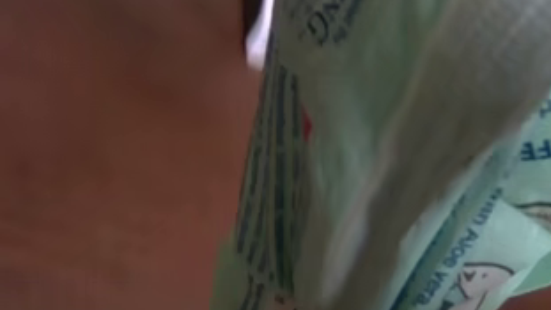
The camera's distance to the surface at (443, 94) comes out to 6 cm.
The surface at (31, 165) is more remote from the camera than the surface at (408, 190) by 38 cm.
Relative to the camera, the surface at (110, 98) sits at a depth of 50 cm.
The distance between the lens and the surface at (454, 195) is 6 cm.
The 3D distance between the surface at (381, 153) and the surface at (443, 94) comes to 1 cm.
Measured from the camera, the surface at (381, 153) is 7 cm away.
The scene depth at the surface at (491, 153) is 6 cm.
